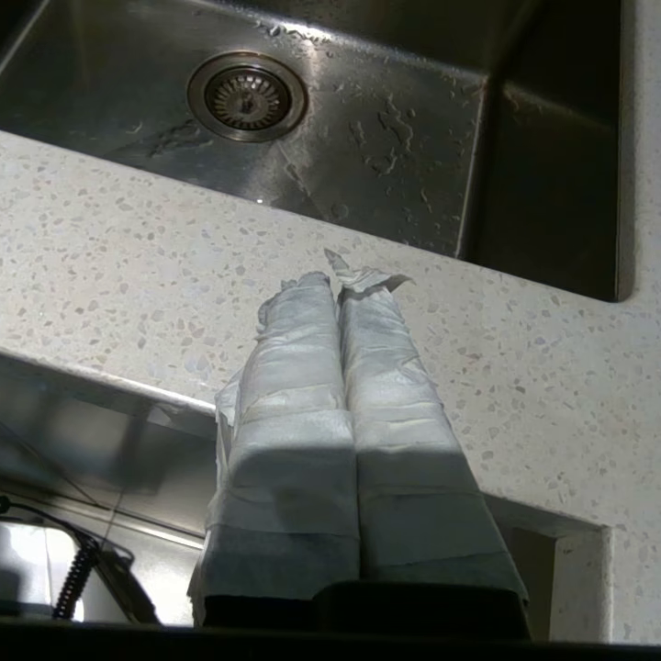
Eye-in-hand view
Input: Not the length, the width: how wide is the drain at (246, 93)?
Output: 4.6 inches.
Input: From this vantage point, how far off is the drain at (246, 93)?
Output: 23.2 inches.
